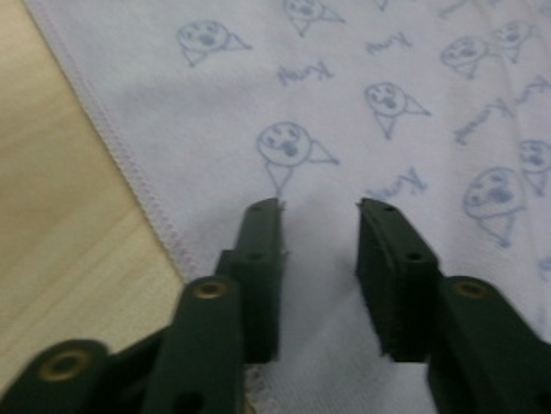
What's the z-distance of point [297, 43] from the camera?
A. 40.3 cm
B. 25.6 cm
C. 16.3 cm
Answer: C.
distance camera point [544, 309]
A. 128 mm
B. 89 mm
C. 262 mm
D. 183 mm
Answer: A.
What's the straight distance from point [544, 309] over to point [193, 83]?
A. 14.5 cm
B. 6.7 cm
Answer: A.
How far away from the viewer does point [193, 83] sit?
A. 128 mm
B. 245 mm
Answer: A.
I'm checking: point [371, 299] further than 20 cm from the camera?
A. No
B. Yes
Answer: A.
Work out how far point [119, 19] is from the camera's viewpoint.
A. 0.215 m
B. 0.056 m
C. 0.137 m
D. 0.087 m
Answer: C.
